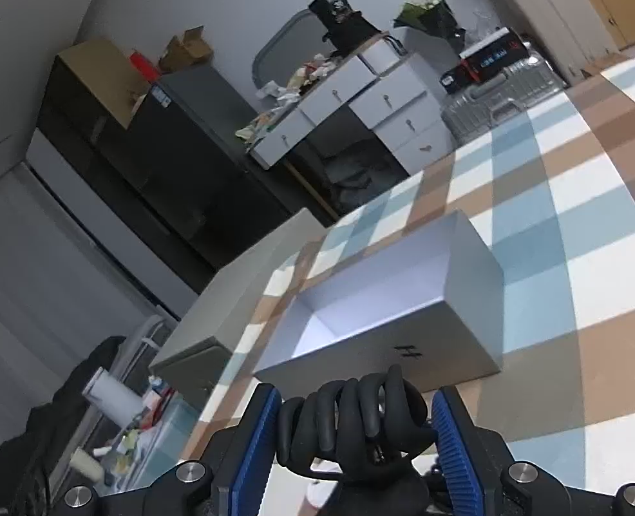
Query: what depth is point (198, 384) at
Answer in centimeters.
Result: Maybe 78.9 cm.
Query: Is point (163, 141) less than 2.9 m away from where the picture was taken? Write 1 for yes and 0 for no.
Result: 1
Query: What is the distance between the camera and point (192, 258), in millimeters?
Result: 2883 mm, roughly.
